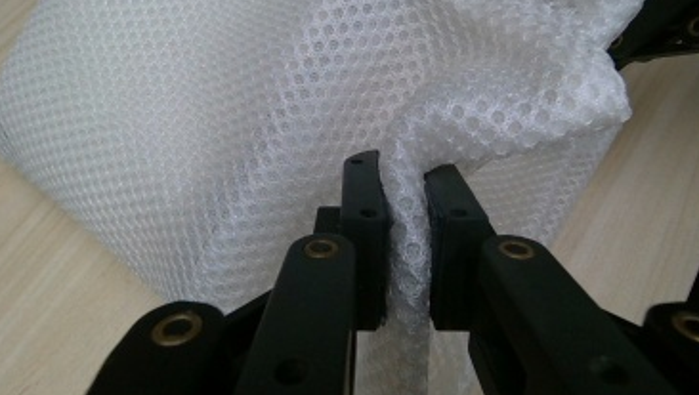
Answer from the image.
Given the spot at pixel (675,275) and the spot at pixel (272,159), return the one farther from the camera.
the spot at pixel (675,275)

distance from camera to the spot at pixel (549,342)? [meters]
approximately 0.052 metres

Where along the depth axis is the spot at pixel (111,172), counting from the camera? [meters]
approximately 0.142 metres

